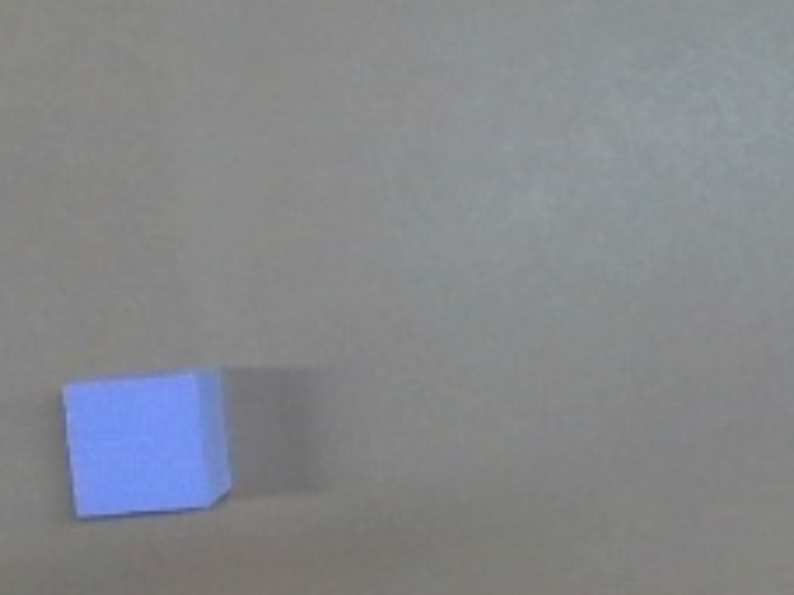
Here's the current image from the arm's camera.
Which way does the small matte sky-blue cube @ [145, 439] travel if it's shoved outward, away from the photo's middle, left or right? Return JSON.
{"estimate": "left"}
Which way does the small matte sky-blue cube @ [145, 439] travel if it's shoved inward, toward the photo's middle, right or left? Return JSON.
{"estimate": "right"}
